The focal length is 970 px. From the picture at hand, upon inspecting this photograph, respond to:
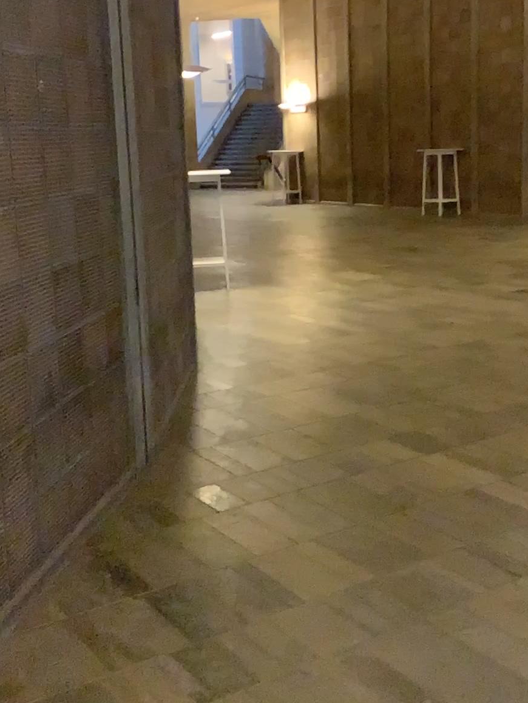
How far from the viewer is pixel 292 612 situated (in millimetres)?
3165

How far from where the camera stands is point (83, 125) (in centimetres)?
377

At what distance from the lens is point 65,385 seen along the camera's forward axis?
362cm

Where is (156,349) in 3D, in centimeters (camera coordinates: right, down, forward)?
(-53, -1, 478)

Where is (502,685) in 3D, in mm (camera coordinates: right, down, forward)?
(658, 921, 2696)

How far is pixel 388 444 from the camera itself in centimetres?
472

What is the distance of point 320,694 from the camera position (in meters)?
2.71

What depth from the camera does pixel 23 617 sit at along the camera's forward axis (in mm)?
3195

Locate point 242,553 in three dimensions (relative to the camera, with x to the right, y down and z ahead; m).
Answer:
(-0.08, 0.74, 3.61)

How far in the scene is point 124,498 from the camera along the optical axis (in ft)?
13.7

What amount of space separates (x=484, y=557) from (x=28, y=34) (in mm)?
2401

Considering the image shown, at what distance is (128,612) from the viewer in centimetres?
321

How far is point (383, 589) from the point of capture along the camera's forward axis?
129 inches
